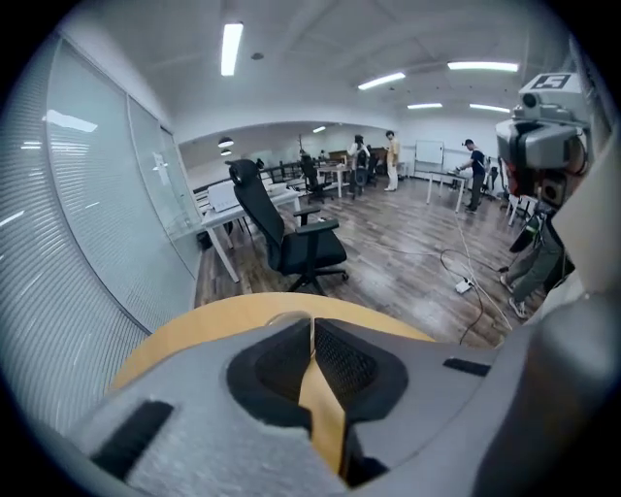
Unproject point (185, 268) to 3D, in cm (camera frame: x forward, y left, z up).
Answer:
(148.4, 152.2, -25.1)

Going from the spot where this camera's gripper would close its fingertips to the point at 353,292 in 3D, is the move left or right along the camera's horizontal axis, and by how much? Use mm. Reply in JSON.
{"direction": "right", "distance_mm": 403}

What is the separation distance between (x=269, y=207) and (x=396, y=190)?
13.567 ft

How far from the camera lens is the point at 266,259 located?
187.9 centimetres

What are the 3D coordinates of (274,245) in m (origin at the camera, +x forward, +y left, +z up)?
(0.931, 0.227, 0.019)

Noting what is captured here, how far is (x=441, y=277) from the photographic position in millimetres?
1203

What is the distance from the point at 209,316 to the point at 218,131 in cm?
387.7

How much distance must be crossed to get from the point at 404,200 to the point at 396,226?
1494 millimetres

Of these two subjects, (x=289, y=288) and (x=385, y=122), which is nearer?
(x=289, y=288)

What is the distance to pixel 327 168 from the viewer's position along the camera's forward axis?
353.8cm

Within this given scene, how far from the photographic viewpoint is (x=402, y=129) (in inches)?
170.50

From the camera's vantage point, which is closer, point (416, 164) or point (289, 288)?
point (289, 288)

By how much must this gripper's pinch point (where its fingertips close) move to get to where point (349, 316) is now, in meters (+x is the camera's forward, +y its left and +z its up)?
(0.205, -0.086, -0.107)

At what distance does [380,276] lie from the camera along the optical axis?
1.39m

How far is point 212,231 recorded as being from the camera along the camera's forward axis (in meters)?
1.21

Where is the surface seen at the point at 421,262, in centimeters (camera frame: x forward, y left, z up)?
(142.4, -128.0, -16.6)

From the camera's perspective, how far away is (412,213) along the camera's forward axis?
2461 mm

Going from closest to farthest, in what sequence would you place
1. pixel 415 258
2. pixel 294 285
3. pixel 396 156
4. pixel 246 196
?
pixel 246 196 → pixel 294 285 → pixel 415 258 → pixel 396 156

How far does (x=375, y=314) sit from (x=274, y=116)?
14.162 feet

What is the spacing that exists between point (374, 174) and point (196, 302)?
550.4cm

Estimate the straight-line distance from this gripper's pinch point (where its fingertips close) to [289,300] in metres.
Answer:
0.29

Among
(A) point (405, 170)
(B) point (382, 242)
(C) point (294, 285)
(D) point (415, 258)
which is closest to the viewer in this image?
(C) point (294, 285)

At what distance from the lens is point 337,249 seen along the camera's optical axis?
1073 millimetres

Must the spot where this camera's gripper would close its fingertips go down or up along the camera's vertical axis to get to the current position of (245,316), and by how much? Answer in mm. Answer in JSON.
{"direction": "down", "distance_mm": 130}

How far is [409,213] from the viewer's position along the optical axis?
246.4 centimetres

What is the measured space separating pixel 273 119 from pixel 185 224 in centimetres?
312.3

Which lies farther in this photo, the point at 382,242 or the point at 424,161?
the point at 424,161
